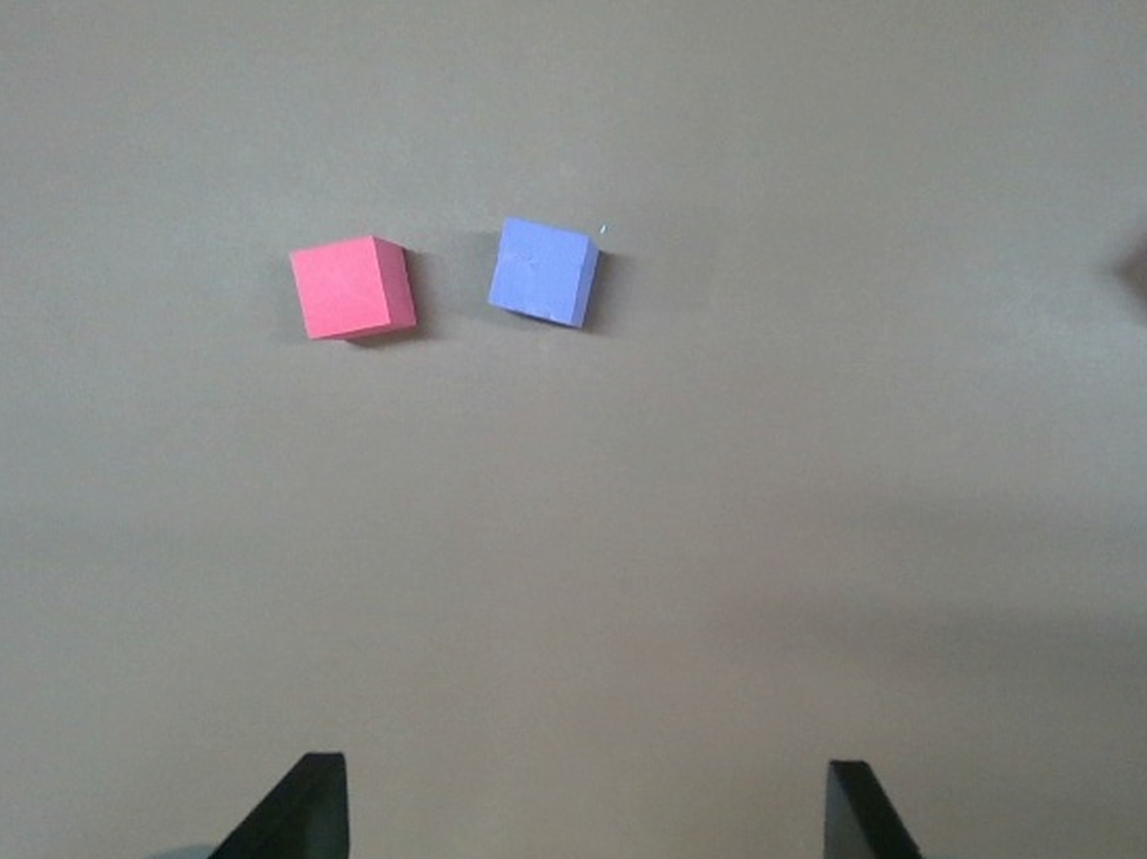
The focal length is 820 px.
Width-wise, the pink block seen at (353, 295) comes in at 7 centimeters.
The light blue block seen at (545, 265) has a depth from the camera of 54 centimeters.
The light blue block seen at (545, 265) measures 6 centimeters across.
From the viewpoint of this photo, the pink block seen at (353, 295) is 55 centimeters away.
